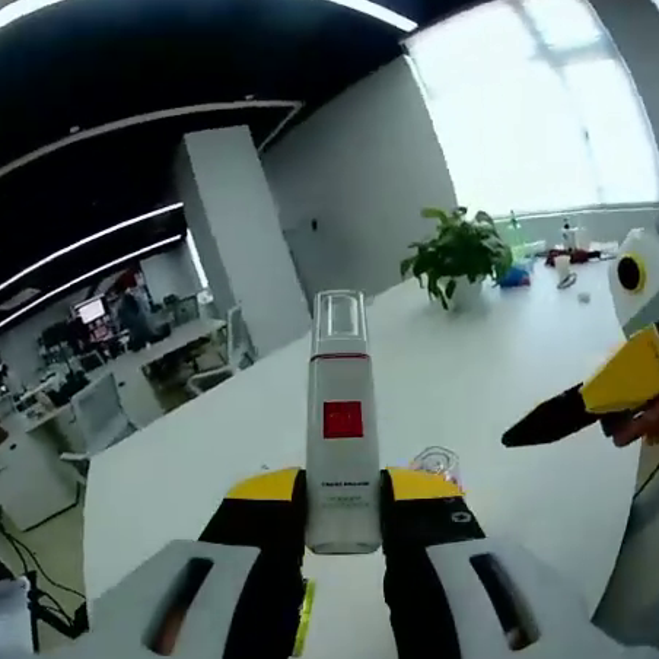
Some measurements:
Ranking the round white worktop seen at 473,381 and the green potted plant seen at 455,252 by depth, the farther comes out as the green potted plant.
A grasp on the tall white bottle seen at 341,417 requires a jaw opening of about 2.5 cm.
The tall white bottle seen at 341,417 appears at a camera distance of 10.9 cm.
